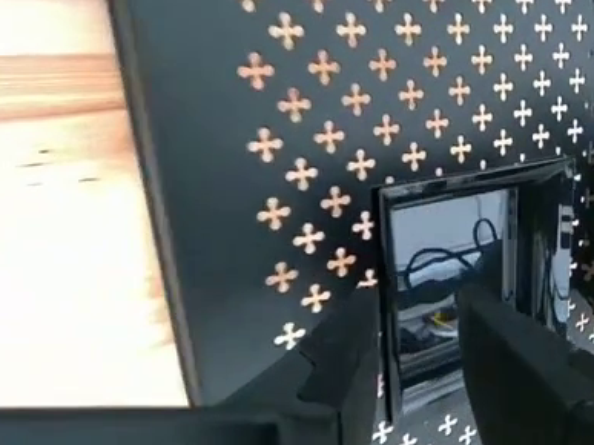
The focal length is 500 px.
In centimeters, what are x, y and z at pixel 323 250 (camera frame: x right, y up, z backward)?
(0.7, -0.7, -12.5)

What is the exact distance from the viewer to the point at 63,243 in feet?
0.75

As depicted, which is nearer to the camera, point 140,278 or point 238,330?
point 238,330

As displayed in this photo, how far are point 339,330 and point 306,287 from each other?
1.77 inches

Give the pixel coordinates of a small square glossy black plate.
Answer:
[458, 276]

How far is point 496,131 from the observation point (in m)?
0.14

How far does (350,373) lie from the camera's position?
0.218 ft

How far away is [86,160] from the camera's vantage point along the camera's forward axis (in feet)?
0.74

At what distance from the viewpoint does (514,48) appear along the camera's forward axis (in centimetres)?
13.4

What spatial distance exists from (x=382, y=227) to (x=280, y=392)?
0.227 feet

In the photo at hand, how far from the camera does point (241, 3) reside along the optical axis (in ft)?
0.34

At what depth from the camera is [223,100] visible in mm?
107

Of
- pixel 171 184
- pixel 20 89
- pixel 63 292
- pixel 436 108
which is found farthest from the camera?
pixel 63 292

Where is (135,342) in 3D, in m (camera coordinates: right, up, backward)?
(-0.075, -0.057, -0.250)

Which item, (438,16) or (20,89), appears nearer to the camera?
(438,16)

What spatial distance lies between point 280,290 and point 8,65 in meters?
0.16

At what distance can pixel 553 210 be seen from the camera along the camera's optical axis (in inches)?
5.13
